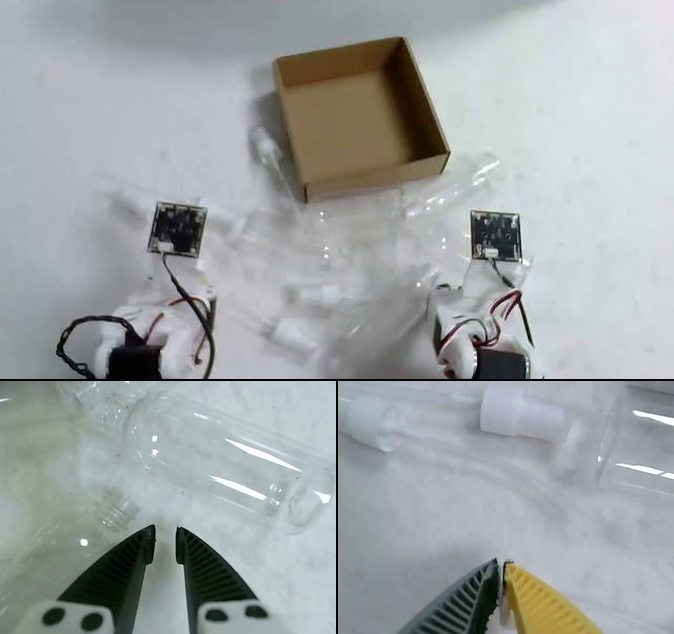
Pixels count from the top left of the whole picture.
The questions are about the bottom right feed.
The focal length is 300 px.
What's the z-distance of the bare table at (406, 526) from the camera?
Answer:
Roughly 156 millimetres.
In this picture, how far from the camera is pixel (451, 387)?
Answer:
Roughly 167 millimetres.
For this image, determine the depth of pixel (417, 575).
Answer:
Roughly 152 millimetres.
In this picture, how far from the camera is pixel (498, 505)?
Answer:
Roughly 156 millimetres.
